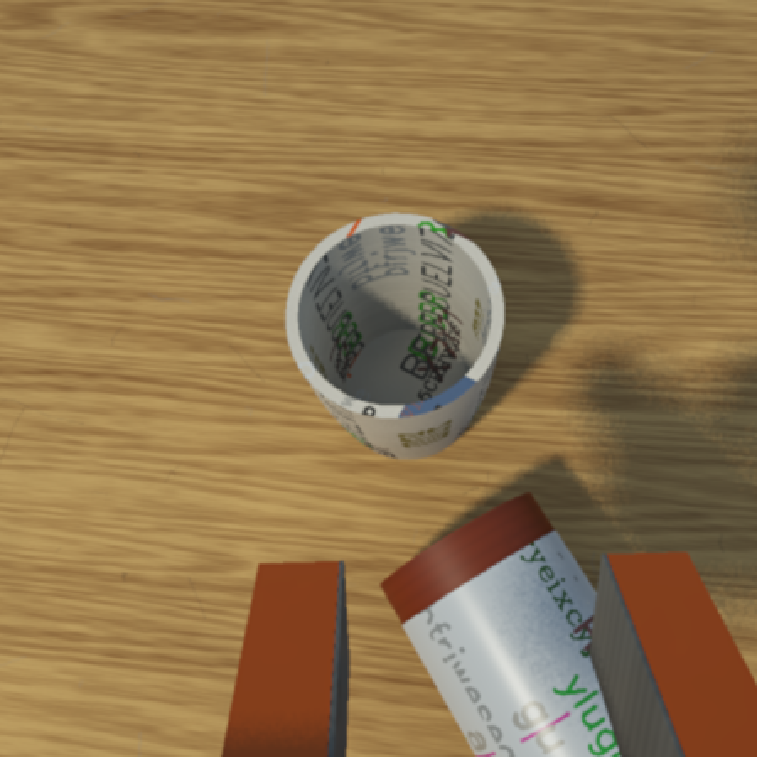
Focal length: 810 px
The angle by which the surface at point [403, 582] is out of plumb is 41°.
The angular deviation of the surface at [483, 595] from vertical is 83°.
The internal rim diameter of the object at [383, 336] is 5.8 centimeters.
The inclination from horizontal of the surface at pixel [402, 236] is 90°.
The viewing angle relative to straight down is 18°.
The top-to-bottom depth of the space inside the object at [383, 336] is 8.2 centimeters.
